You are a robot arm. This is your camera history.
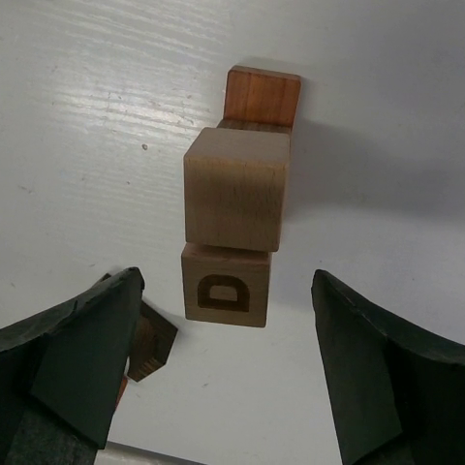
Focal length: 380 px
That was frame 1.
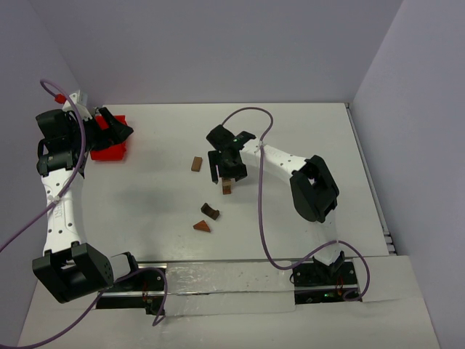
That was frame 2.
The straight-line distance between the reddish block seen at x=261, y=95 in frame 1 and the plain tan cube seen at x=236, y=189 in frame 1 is 62mm.
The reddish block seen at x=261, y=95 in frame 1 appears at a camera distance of 155mm.
